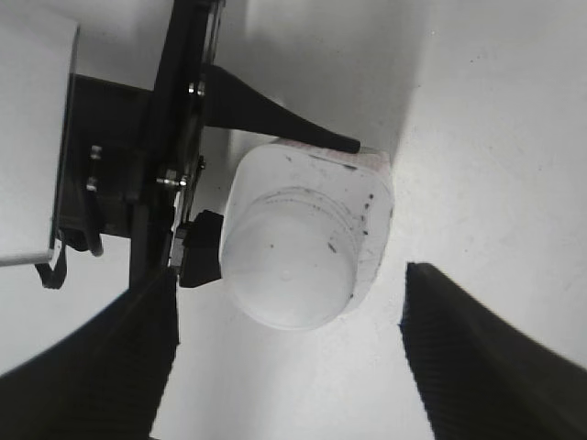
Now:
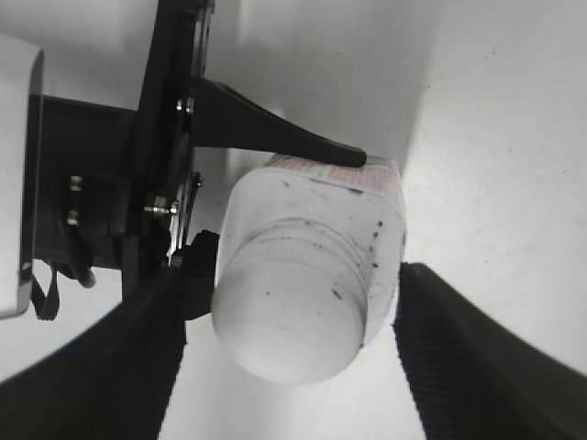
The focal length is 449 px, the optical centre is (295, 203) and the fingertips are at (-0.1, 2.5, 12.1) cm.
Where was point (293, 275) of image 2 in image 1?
[294, 231]
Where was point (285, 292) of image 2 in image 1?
[287, 245]
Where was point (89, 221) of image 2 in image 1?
[106, 188]
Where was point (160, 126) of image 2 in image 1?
[173, 105]
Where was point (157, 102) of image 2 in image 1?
[171, 83]
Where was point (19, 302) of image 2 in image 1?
[49, 250]
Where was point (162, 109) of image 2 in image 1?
[176, 90]
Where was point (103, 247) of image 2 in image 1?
[116, 215]
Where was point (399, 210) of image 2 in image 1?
[388, 186]
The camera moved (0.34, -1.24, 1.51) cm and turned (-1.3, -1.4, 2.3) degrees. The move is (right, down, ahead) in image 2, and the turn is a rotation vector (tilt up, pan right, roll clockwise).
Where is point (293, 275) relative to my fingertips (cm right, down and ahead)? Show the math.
Match in image 1: (294, 231)
Lens distortion: small
With the camera's turn undone = (294, 231) rotated by (1.3, 1.4, -2.3) degrees = (306, 221)
Disparity in y = 221 − 275 = -54 px
Pixels from centre = 221 − 203 = 18 px
Depth = (focal length × move down − pixels from centre × move ahead) ÷ disparity = (449 × (-1.24) − 18 × 1.51) ÷ (-54) = (-556.76 − 27.18) ÷ (-54) = -583.94 ÷ (-54) = 10.8 cm
Right of the camera = (x − centre x) × depth ÷ focal length = (293 − 295) × 10.8 ÷ 449 = 0.0 cm
Down from the camera = (y − centre y) × depth ÷ focal length = (275 − 203) × 10.8 ÷ 449 = 1.7 cm
From the fingertips = (right, down, depth) − fingertips = (0.0, 1.7, 10.8) − (-0.1, 2.5, 12.1) = (0.1, -0.8, -1.3) cm
If I closed now, would that point be between the fingertips? maybe
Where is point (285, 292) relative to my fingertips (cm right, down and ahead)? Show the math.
Match in image 1: (287, 245)
Lens distortion: small
With the camera's turn undone = (287, 245) rotated by (1.3, 1.4, -2.3) degrees = (299, 235)
Disparity in y = 235 − 292 = -57 px
Pixels from centre = 235 − 203 = 32 px
Depth = (focal length × move down − pixels from centre × move ahead) ÷ disparity = (449 × (-1.24) − 32 × 1.51) ÷ (-57) = (-556.76 − 48.32) ÷ (-57) = -605.08 ÷ (-57) = 10.6 cm
Right of the camera = (x − centre x) × depth ÷ focal length = (285 − 295) × 10.6 ÷ 449 = -0.2 cm
Down from the camera = (y − centre y) × depth ÷ focal length = (292 − 203) × 10.6 ÷ 449 = 2.1 cm
From the fingertips = (right, down, depth) − fingertips = (-0.2, 2.1, 10.6) − (-0.1, 2.5, 12.1) = (-0.1, -0.4, -1.5) cm
If I closed now, would that point be between the fingertips? maybe
